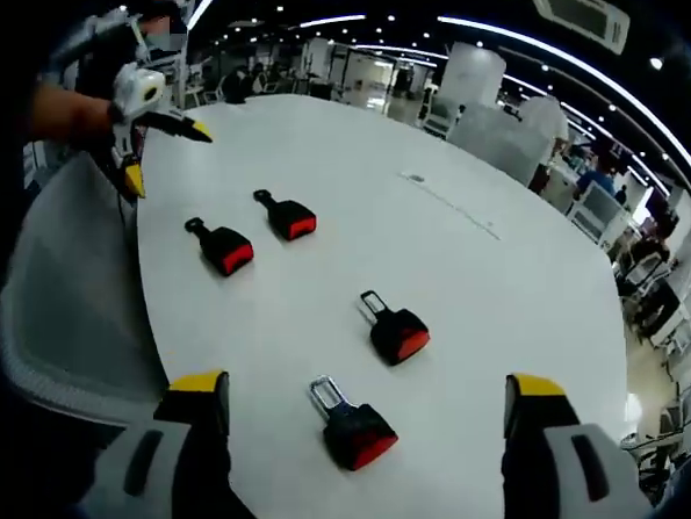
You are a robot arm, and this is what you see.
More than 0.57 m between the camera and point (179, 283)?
no
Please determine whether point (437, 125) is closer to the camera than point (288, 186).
no
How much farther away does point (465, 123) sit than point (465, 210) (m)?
0.49
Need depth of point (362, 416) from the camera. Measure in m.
0.17
